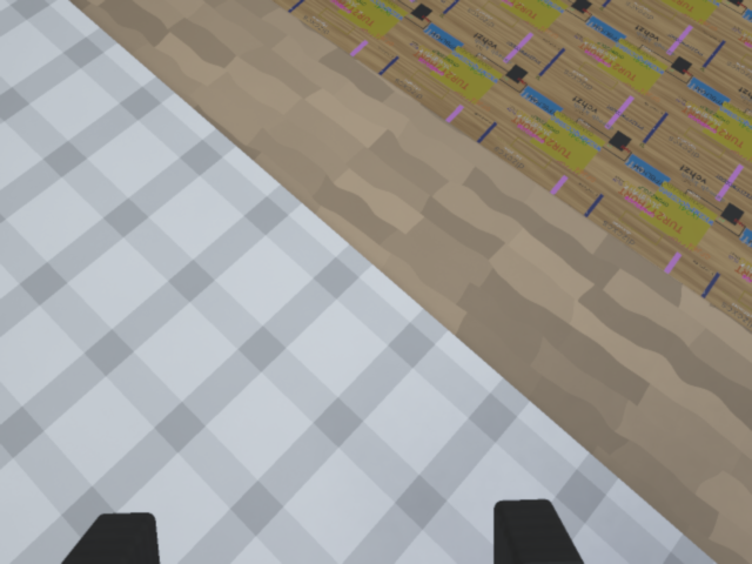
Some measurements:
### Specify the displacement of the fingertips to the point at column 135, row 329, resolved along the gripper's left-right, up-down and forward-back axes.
7.3 centimetres to the left, 1.0 centimetres up, 11.1 centimetres forward

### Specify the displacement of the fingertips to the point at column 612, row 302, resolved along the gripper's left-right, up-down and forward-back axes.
9.5 centimetres to the right, 1.6 centimetres up, 12.5 centimetres forward

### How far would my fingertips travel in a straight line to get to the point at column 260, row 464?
approximately 9.8 centimetres

